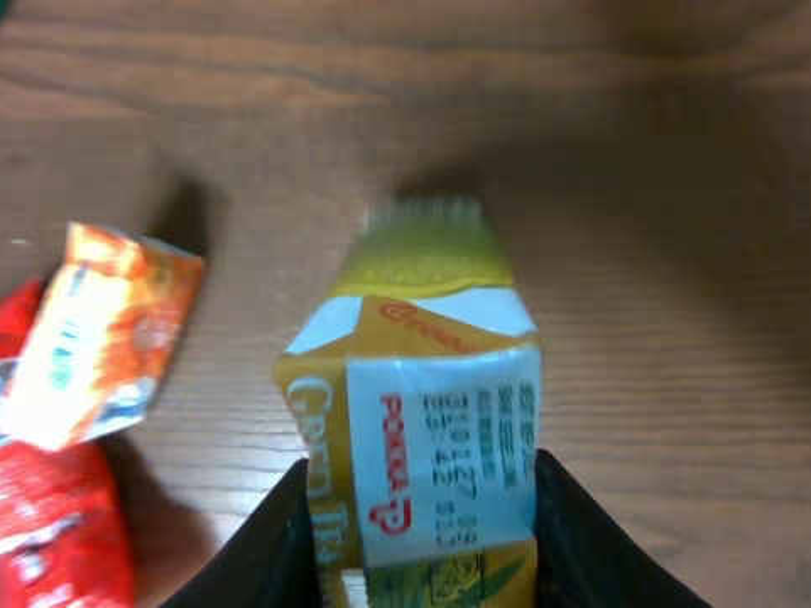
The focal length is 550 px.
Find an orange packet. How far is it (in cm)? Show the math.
Pixel: (125, 281)
Edges: (60, 448), (141, 237)
Span in the image = sqrt((141 - 60)**2 + (448 - 237)**2) = 226 px
Actual span ~ 7.5 cm
Distance = focal length * actual span / span in the image = 550 * 7.5 / 226 = 18.3 cm
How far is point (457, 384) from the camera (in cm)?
6.6
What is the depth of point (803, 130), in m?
0.215
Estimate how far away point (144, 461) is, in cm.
22.7
